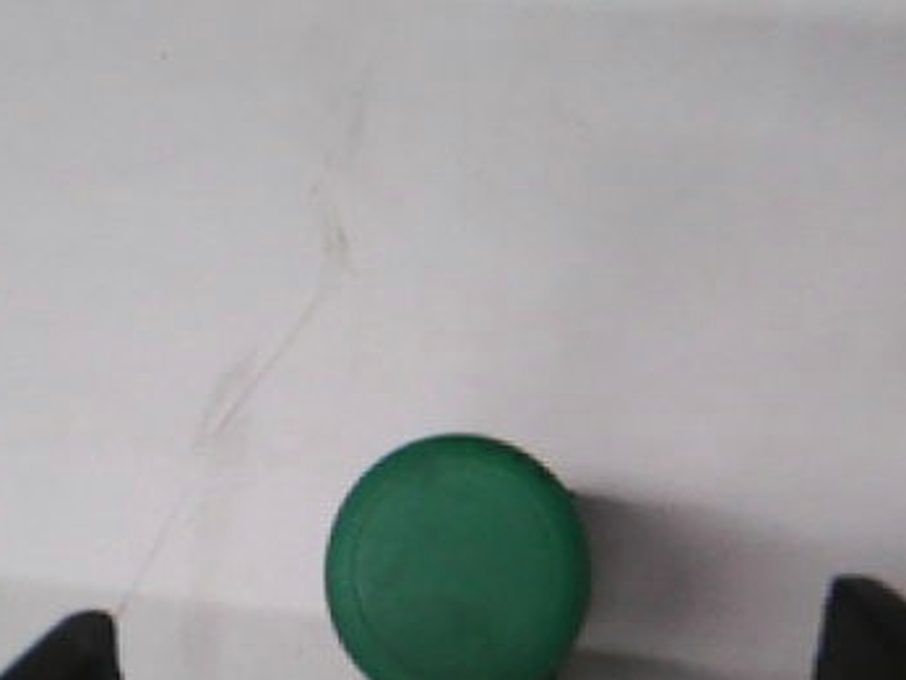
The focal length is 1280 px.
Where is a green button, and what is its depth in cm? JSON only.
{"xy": [456, 553], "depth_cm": 18.6}
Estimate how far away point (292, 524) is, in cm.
26.5
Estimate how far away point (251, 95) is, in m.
0.29
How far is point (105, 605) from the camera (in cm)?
26.3
